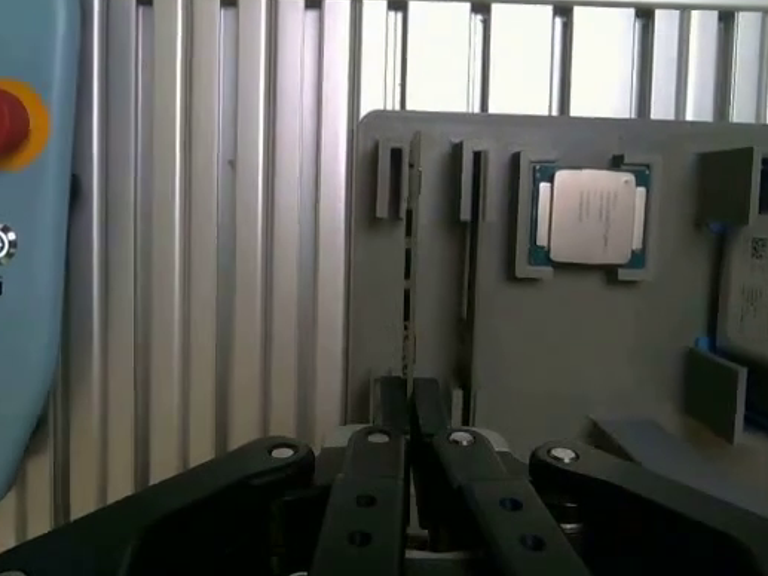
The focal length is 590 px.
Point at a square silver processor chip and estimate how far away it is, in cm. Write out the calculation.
Position in the image: (591, 210)
Opposite edges: (589, 263), (597, 169)
Apparent span = √((597 − 589)² + (263 − 169)²) = 94 px
True span ≈ 4.2 cm
Distance = focal length × true span ÷ apparent span = 590 × 4.2 ÷ 94 = 26.4 cm
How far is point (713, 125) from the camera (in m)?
0.275
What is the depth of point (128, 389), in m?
0.284
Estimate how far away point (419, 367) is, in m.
0.278
